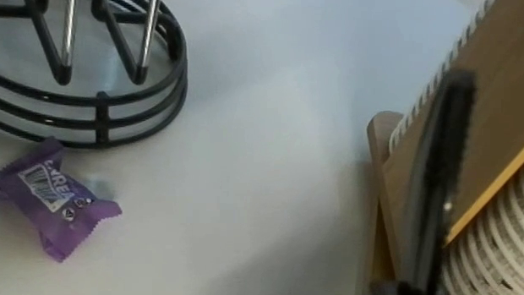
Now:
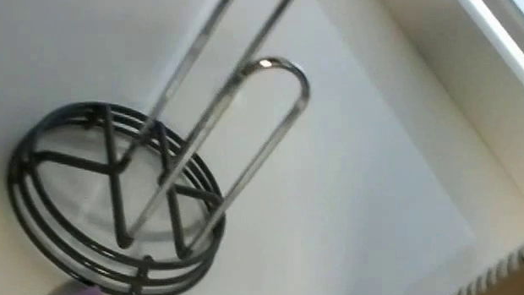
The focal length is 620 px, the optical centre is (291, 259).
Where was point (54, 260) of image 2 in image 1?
[0, 125]
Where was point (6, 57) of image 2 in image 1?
out of view
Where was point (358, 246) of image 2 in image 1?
[353, 47]
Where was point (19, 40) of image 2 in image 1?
out of view
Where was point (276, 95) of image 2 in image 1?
out of view
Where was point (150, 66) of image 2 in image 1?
out of view
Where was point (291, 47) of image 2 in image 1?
out of view
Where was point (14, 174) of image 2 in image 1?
out of view
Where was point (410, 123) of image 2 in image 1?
out of view
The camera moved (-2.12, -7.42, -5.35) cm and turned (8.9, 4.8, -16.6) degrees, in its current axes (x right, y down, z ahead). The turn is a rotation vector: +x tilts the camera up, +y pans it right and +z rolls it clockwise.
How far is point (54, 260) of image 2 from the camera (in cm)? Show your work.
In image 1: (0, 125)
Lens distortion: small
Without the rotation = (0, 125) rotated by (-8.9, -4.8, 16.6) degrees = (-17, 134)
Disparity in y = 134 - 260 = -126 px
Pixels from centre = 134 - 259 = -125 px
Depth = (focal length × move down - pixels from centre × move ahead) / disparity = (620 × (-7.42) - (-125) × (-5.35)) / (-126) = (-4600.4 - 668.75) / (-126) = -5269.15 / (-126) = 41.8 cm
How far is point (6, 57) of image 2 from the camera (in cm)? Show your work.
In image 1: out of view, so can't triangulate
Estimated depth ≈ 50.3 cm
